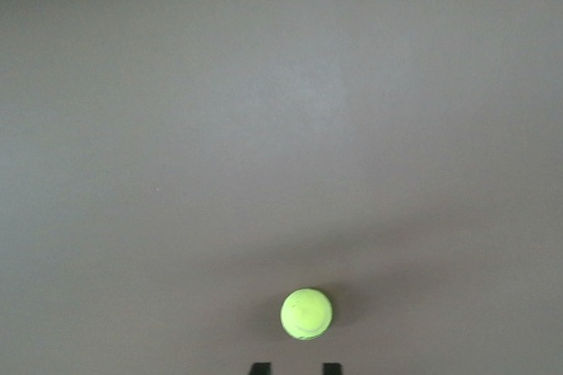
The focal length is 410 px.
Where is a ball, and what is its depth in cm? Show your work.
Location: (308, 308)
Edges: (280, 314), (331, 314)
Size in the image = 331 − 280 = 51 px
Real size ≈ 6.5 cm
Depth = focal length × real size / size in the image = 410 × 6.5 / 51 = 52.3 cm
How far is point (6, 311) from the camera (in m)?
0.579
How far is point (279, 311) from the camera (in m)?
0.576
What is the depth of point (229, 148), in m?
0.536
